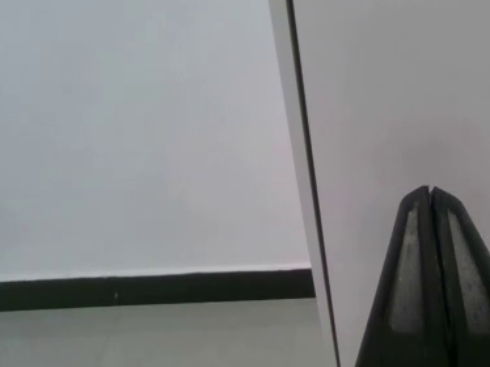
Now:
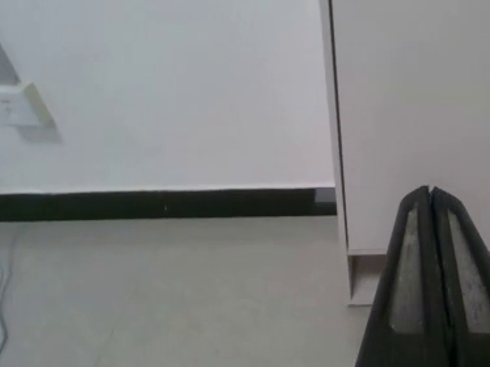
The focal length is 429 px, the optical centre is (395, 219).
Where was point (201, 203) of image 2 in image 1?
[159, 290]
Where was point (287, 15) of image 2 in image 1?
[253, 68]
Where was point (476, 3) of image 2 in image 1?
out of view
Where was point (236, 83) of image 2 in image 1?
[191, 153]
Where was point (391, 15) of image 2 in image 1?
[397, 119]
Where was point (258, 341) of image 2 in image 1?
out of view
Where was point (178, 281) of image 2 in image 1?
out of view
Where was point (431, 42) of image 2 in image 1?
[464, 156]
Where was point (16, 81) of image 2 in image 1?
out of view
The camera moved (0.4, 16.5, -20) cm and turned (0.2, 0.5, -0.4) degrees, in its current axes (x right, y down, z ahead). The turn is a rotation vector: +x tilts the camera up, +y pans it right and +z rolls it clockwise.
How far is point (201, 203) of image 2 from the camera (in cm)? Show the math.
Same point in image 1: (159, 290)
Lens distortion: small
Without the rotation = (159, 290) rotated by (-0.2, -0.5, 0.4) degrees = (153, 290)
Shift in y = 290 − 203 = 87 px
Pixels from centre = 290 − 219 = 71 px
Depth = (focal length × move down − pixels from centre × move ahead) / shift = (429 × 16.5 − 71 × (-20)) / 87 = (7078.5 − (-1420)) / 87 = 8498.5 / 87 = 97.7 cm
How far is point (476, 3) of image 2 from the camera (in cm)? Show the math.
Same point in image 1: out of view, so can't triangulate
Depth by eye ≈ 47.9 cm
